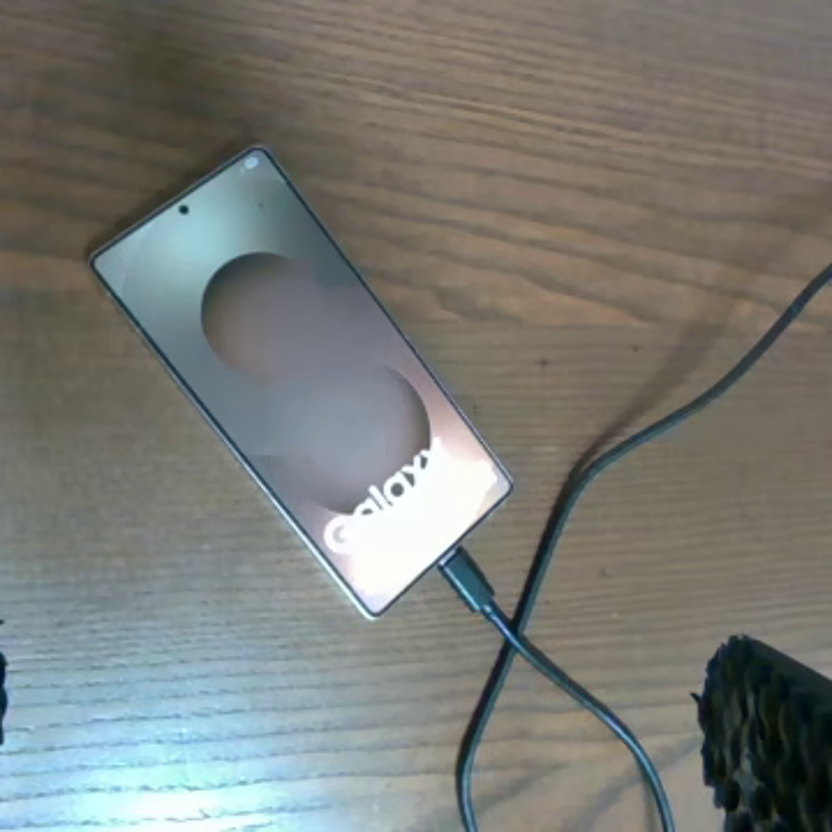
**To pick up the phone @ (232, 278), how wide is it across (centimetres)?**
7.8 cm

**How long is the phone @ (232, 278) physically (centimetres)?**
16.2 cm

